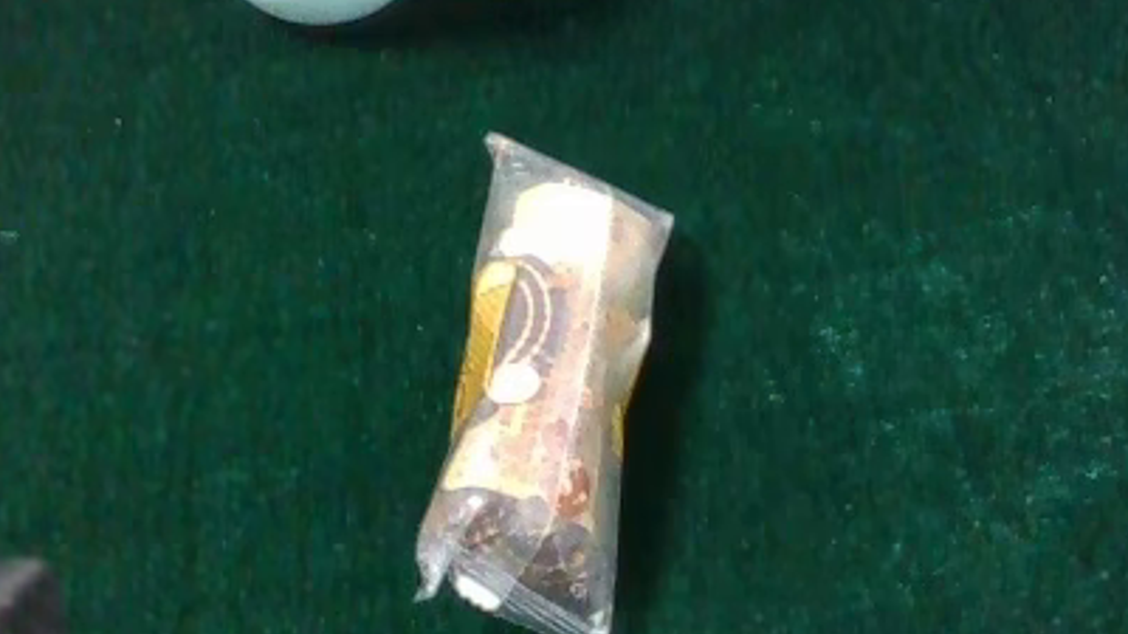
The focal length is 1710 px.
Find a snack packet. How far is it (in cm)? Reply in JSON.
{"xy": [520, 522], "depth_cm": 39.2}
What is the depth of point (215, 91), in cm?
51.9
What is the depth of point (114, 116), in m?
0.51
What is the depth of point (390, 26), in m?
0.54
